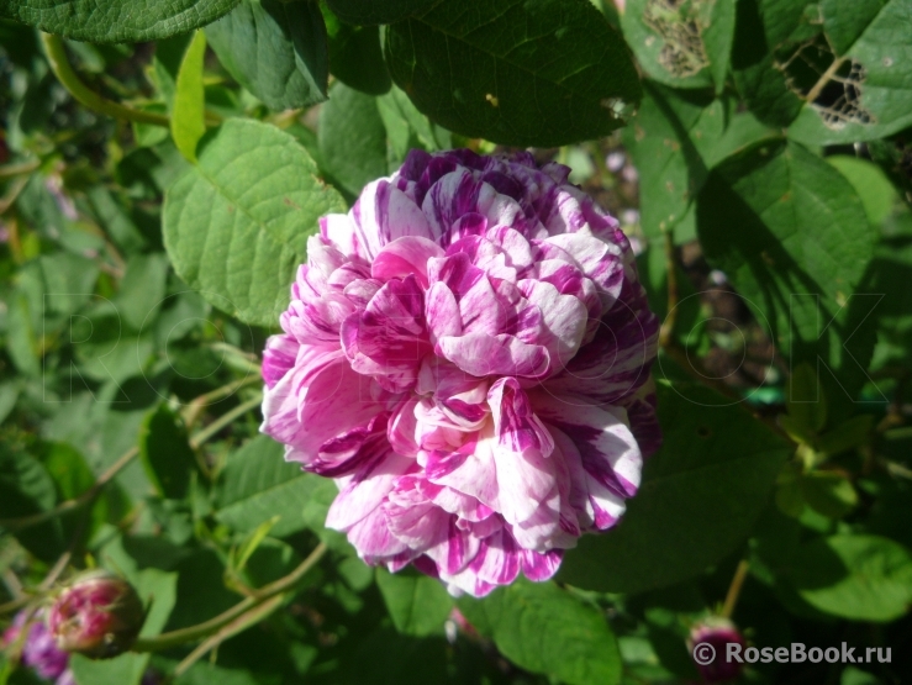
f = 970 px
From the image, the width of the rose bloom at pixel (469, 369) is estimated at 3 in.
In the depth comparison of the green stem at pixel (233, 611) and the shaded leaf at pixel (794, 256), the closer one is the shaded leaf.
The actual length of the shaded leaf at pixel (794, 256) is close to 2 in.
